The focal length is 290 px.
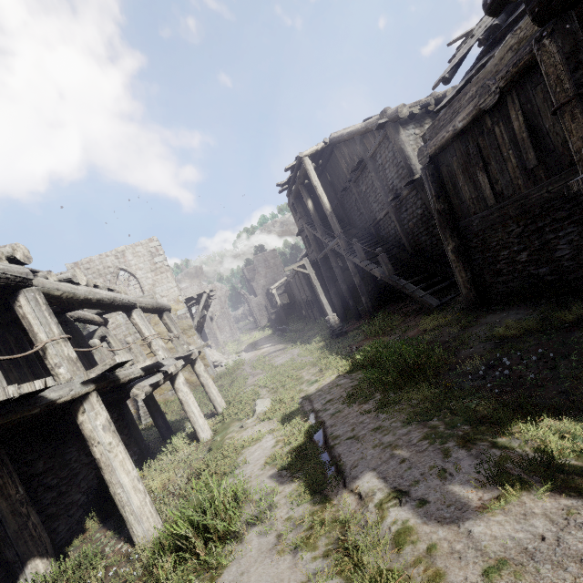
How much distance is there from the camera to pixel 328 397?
22.8 ft

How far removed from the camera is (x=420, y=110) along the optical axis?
13.1m

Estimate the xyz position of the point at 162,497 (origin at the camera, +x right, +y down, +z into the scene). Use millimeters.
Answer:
(-2691, 4308, 6086)

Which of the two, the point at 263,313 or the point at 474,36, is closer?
the point at 474,36

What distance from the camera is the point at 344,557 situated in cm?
253

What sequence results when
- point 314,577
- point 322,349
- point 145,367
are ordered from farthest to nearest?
point 322,349 > point 145,367 > point 314,577

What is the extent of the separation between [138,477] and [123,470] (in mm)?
301

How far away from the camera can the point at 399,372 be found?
6.14 m

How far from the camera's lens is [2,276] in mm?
4582

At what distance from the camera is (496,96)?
20.4 ft

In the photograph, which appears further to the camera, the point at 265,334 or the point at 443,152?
the point at 265,334

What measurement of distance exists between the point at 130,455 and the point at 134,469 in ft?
15.0

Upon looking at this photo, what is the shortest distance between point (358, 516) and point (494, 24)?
33.1 feet

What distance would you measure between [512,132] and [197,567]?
9157 millimetres

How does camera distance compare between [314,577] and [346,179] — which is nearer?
[314,577]

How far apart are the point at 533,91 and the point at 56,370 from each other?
1011cm

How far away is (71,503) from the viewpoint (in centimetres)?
629

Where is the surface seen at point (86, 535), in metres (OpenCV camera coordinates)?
(-4.11, 4.90, 5.86)

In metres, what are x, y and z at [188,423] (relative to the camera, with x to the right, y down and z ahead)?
(-4.17, 5.31, 11.75)

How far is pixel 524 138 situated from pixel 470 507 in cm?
701

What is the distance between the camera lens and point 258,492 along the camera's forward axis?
4.16 meters

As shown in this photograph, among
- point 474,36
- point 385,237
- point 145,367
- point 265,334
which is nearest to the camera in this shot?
point 145,367

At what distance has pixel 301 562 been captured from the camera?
2.65 m
